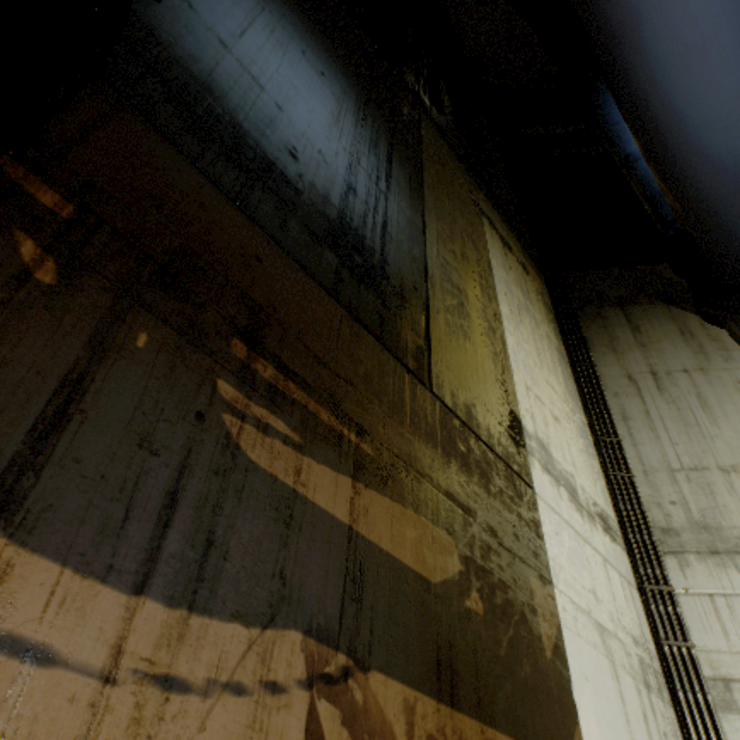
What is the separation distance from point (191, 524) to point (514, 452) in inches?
132

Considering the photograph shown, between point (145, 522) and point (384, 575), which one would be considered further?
point (384, 575)

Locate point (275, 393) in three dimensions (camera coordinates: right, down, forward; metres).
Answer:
(-0.44, 0.11, 2.49)

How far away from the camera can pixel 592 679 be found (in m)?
3.70

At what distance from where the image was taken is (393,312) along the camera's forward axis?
4.01 m

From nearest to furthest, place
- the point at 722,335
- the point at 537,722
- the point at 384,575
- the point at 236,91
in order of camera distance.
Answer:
the point at 384,575, the point at 537,722, the point at 236,91, the point at 722,335

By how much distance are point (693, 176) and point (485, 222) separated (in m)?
6.34

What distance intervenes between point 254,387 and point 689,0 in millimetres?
1908

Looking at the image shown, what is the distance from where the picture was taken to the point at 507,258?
27.0 ft

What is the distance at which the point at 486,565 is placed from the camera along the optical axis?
3293 millimetres

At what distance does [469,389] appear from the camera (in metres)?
4.50

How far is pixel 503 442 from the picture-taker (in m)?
4.54

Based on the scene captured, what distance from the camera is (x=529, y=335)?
708 centimetres

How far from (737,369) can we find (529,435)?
447cm

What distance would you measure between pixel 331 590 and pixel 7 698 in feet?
4.00

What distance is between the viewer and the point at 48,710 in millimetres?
1202

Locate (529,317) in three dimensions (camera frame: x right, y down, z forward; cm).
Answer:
(211, -66, 754)

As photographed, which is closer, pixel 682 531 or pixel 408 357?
pixel 408 357

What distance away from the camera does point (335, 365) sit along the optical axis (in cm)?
303

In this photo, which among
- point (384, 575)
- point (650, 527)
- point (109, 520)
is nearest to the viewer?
point (109, 520)

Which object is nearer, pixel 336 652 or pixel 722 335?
pixel 336 652

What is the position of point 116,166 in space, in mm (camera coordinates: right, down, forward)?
(-1106, -876, 2401)

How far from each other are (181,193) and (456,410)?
93.7 inches
